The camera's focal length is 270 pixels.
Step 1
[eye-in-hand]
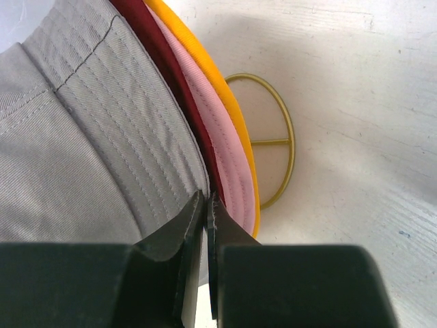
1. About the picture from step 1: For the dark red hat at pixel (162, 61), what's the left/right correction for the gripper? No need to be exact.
Close to 2 cm left.
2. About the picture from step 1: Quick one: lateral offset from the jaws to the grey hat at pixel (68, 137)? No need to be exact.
Estimate: 8 cm left.
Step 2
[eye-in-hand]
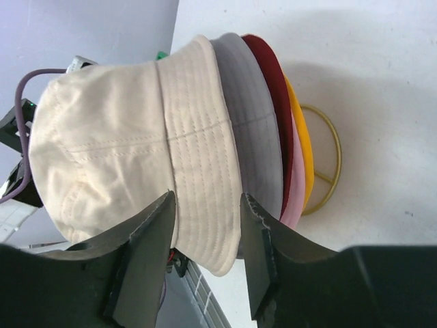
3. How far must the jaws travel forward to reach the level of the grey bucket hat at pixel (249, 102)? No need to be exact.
About 8 cm along the axis.
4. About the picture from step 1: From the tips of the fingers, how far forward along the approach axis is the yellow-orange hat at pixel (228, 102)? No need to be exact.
Roughly 3 cm.
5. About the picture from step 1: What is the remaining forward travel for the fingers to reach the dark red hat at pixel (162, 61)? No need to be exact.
Close to 5 cm.
